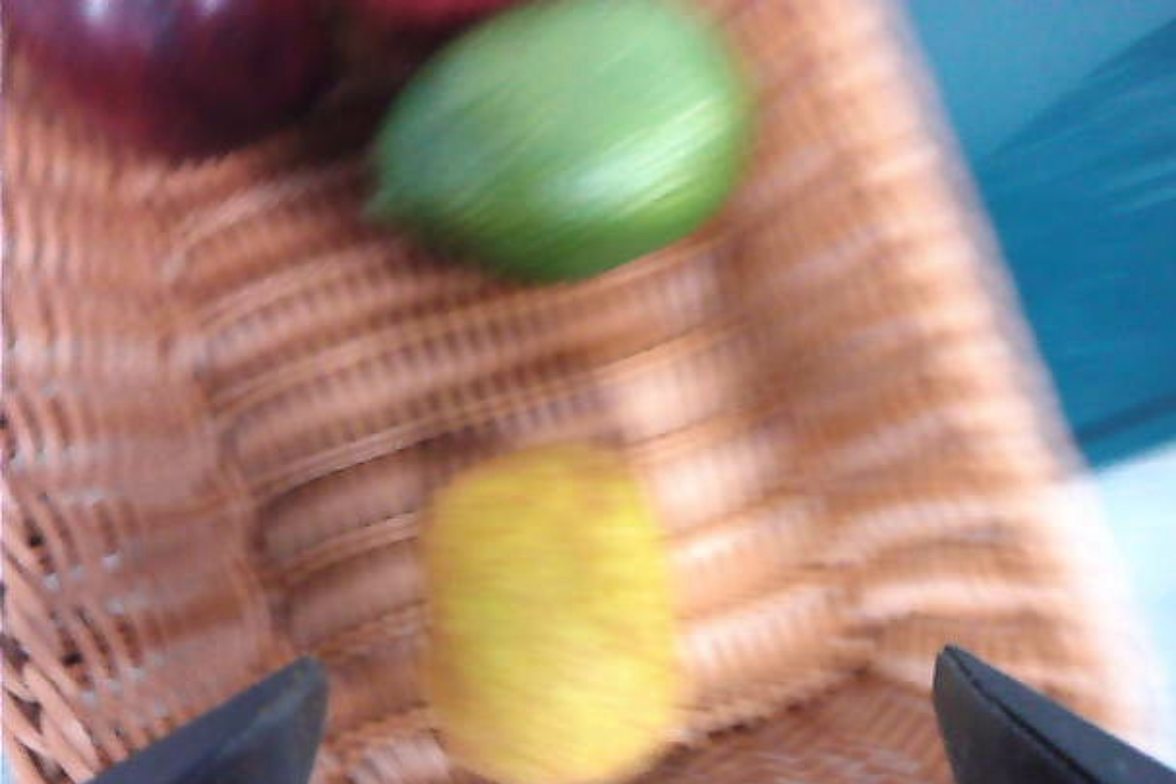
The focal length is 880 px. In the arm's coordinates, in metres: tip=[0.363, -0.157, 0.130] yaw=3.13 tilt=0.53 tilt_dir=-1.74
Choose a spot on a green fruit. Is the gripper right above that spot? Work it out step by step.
Green fruit: pixel (563, 136)
Spot straight below the gripper: (616, 657)
Error right in the picture ≈ -0.011 m
Error up in the picture ≈ 0.104 m
Picture right, in the arm's axes = (cos(yaw), sin(yaw)) = (cos(3.13), sin(3.13)) = (-1.000, 0.012)
Picture up, in the arm's axes = (-sin(yaw), cos(yaw)) = (-0.012, -1.000)
Move = error right * picture right + error up * picture up = -0.011 * (-1.000, 0.012) + 0.104 * (-0.012, -1.000) = (0.010, -0.104) m
Target = tip + move = (0.363, -0.157) + (0.010, -0.104) = (0.373, -0.261) m
Distance to move = sqrt(0.010^2 + (-0.104)^2) = 0.104 m
Lined up (within 0.02 m)? 0.104 >= 0.02, so no
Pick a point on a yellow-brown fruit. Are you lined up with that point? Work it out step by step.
Yellow-brown fruit: pixel (552, 620)
Spot straight below the gripper: (616, 657)
Error right in the picture ≈ -0.013 m
Error up in the picture ≈ 0.007 m
Picture right, in the arm's axes = (cos(yaw), sin(yaw)) = (cos(3.13), sin(3.13)) = (-1.000, 0.012)
Picture up, in the arm's axes = (-sin(yaw), cos(yaw)) = (-0.012, -1.000)
Move = error right * picture right + error up * picture up = -0.013 * (-1.000, 0.012) + 0.007 * (-0.012, -1.000) = (0.013, -0.007) m
Target = tip + move = (0.363, -0.157) + (0.013, -0.007) = (0.376, -0.164) m
Distance to move = sqrt(0.013^2 + (-0.007)^2) = 0.015 m
Lined up (within 0.02 m)? 0.015 < 0.02, so yes
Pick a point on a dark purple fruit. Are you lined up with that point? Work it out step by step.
Dark purple fruit: pixel (176, 66)
Spot straight below the gripper: (616, 657)
Error right in the picture ≈ -0.086 m
Error up in the picture ≈ 0.115 m
Picture right, in the arm's axes = (cos(yaw), sin(yaw)) = (cos(3.13), sin(3.13)) = (-1.000, 0.012)
Picture up, in the arm's axes = (-sin(yaw), cos(yaw)) = (-0.012, -1.000)
Move = error right * picture right + error up * picture up = -0.086 * (-1.000, 0.012) + 0.115 * (-0.012, -1.000) = (0.085, -0.116) m
Target = tip + move = (0.363, -0.157) + (0.085, -0.116) = (0.448, -0.273) m
Distance to move = sqrt(0.085^2 + (-0.116)^2) = 0.144 m
Lined up (within 0.02 m)? 0.144 >= 0.02, so no
